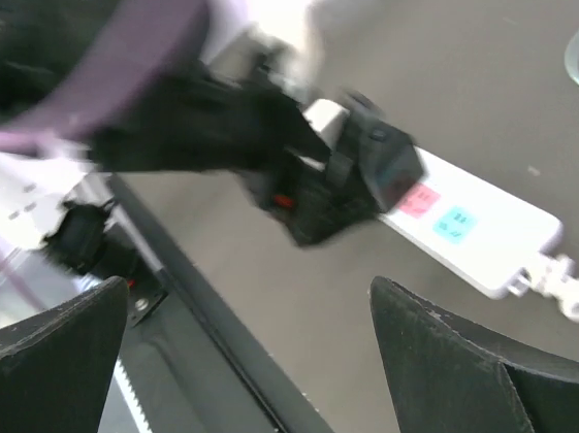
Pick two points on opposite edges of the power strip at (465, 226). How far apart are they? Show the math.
True size ≈ 11.7 cm
Endpoints: (407, 196), (531, 261)
Size in the image = √((531 − 407)² + (261 − 196)²) = 140 px
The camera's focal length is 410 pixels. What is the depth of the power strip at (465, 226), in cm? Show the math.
Depth = focal length × true size ÷ size in the image = 410 × 11.7 ÷ 140 = 34.3 cm
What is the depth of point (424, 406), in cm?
10.2
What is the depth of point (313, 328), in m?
0.41
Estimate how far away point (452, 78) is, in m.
0.47
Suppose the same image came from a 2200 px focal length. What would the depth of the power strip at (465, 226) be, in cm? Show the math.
Depth = focal length × true size ÷ size in the image = 2200 × 11.7 ÷ 140 = 183.9 cm
